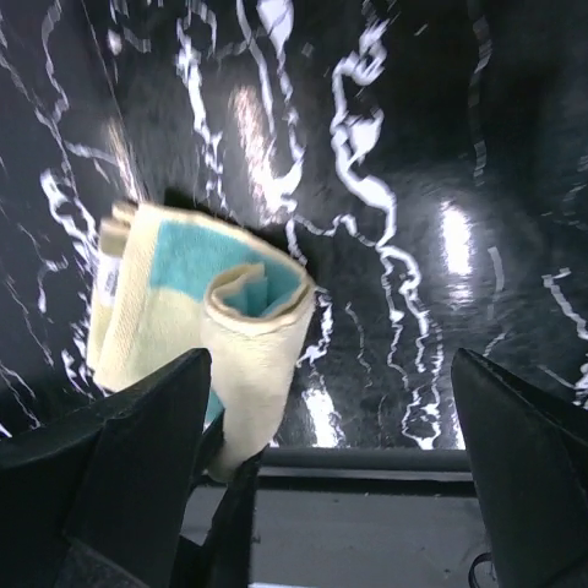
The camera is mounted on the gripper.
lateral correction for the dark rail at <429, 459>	Right.
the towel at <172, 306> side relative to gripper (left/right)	Left.
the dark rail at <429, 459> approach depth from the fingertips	4.1 cm.
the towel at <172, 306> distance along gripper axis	9.0 cm.
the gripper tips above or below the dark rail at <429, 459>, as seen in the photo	Above.
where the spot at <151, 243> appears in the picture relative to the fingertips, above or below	Above.
